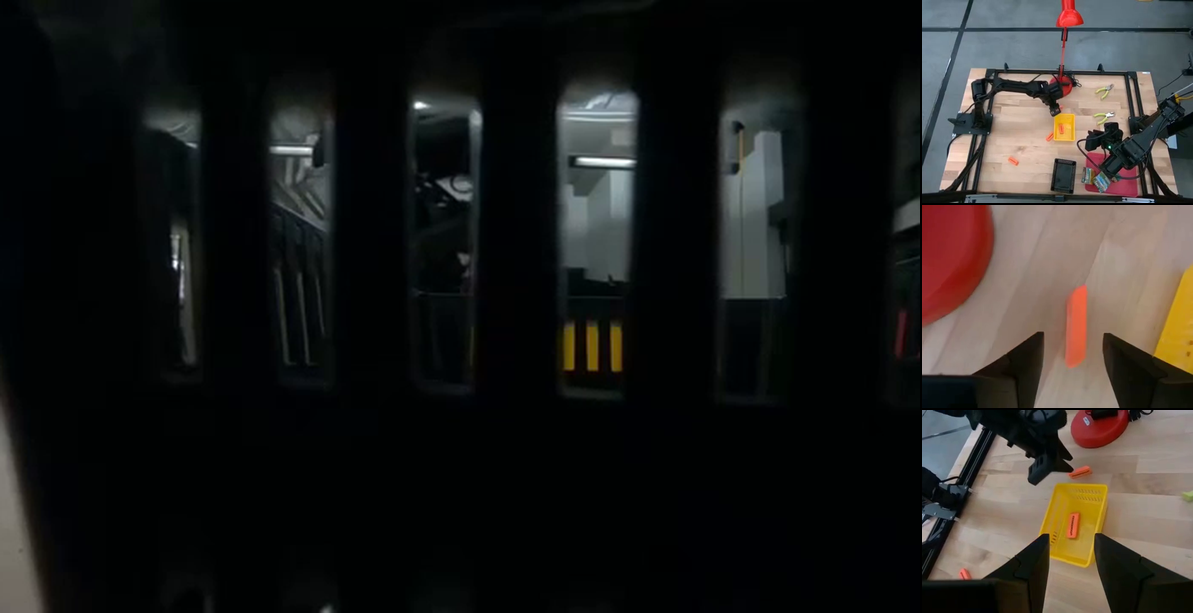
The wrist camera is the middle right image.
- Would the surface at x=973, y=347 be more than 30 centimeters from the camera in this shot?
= No.
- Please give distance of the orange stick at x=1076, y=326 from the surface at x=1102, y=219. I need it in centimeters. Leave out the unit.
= 9.5
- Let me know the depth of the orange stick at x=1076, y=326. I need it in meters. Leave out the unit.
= 0.139
